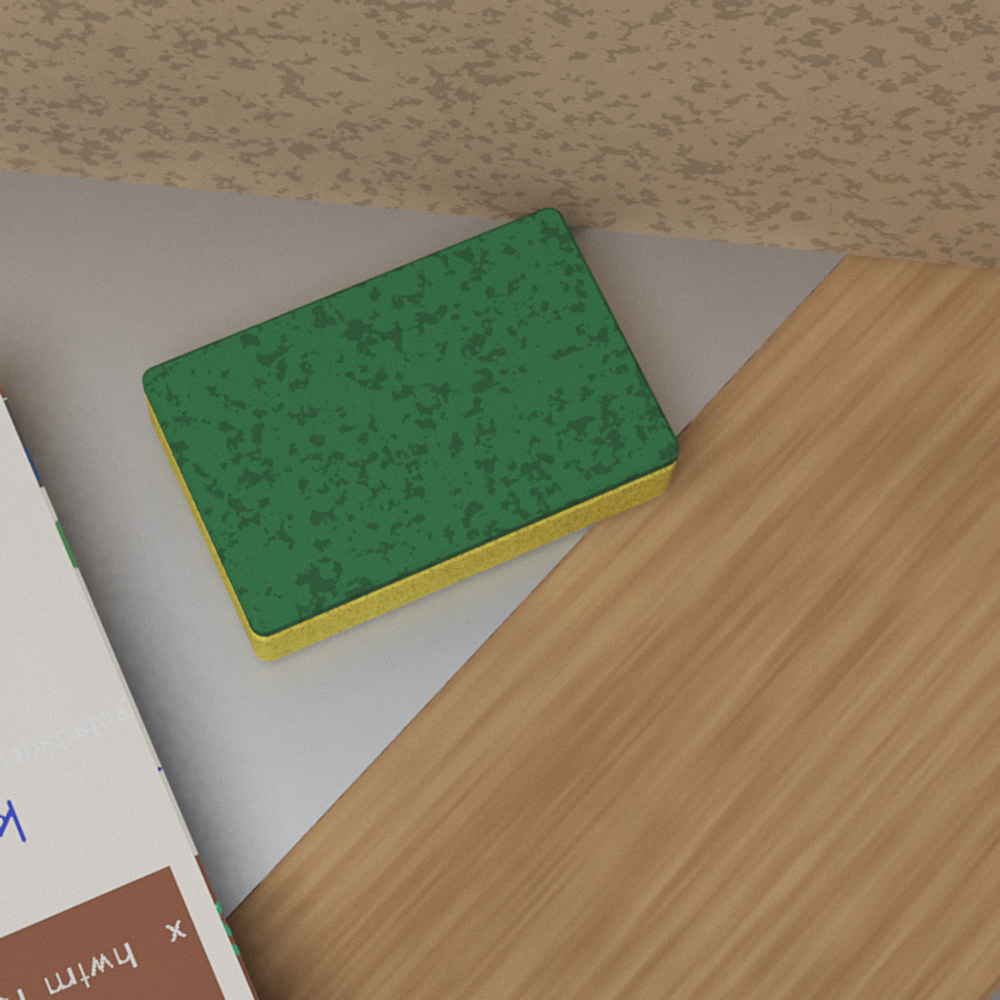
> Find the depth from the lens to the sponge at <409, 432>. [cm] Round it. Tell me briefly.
Around 63 centimetres.
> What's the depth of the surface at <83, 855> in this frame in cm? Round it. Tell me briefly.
About 59 centimetres from the camera.
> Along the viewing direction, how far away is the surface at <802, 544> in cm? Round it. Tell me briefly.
Maybe 65 centimetres.
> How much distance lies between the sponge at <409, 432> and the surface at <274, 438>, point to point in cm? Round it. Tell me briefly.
3 centimetres or so.
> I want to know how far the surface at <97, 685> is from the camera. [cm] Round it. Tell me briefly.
The surface at <97, 685> sits about 60 centimetres away.
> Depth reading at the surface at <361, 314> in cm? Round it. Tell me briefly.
It's roughly 64 centimetres from the lens.
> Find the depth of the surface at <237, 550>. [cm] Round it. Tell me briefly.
It's 62 centimetres away.
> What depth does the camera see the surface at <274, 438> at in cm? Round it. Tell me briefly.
63 centimetres.
